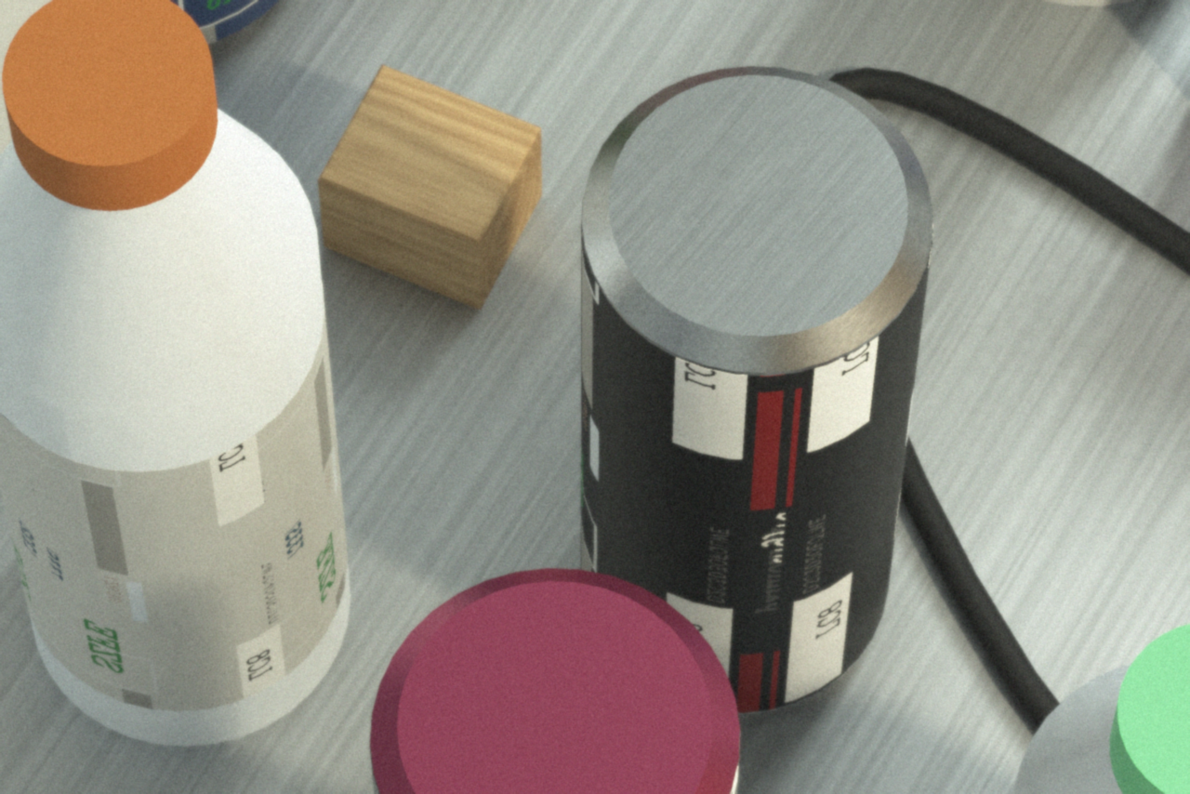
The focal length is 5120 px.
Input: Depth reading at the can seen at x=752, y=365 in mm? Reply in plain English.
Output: The can seen at x=752, y=365 sits 759 mm from the camera.
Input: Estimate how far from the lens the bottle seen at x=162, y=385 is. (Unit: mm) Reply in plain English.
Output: The bottle seen at x=162, y=385 appears at a camera distance of 760 mm.
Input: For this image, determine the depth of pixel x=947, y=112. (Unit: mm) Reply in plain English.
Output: The estimated depth of pixel x=947, y=112 from the camera is 925 mm.
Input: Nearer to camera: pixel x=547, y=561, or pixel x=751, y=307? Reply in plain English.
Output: Of pixel x=547, y=561 and pixel x=751, y=307, the shallower in depth is pixel x=751, y=307.
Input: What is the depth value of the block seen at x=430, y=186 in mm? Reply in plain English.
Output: The block seen at x=430, y=186 is at a depth of 894 mm.
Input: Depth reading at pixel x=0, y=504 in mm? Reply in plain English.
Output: From where the picture was taken, pixel x=0, y=504 is about 894 mm away.
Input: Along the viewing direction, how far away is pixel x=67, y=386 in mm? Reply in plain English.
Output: Pixel x=67, y=386 is at a depth of 761 mm.
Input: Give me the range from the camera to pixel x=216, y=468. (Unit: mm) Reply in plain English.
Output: From the look of it, pixel x=216, y=468 is 784 mm from the camera.
